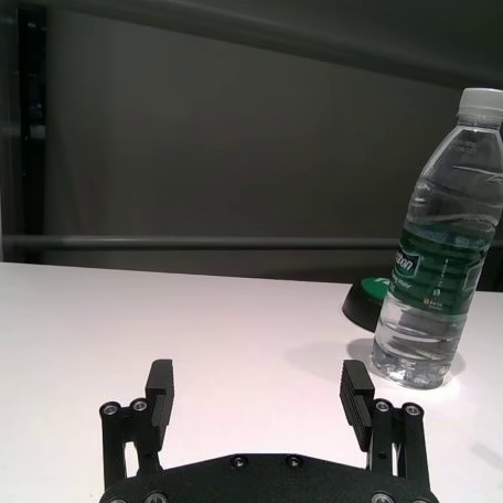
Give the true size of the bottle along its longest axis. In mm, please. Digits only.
209
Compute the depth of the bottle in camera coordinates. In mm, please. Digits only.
291
